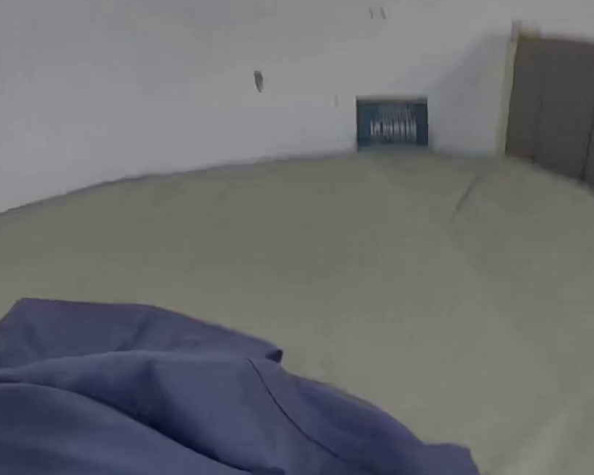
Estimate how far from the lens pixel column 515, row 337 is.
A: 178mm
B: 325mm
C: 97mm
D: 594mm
B
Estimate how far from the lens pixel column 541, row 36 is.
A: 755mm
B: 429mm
A
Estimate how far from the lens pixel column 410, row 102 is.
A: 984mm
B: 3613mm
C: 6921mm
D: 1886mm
A
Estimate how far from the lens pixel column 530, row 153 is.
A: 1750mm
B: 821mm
B
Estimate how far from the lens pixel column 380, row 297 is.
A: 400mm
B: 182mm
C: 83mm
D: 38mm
A
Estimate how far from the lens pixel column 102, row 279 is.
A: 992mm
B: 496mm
B
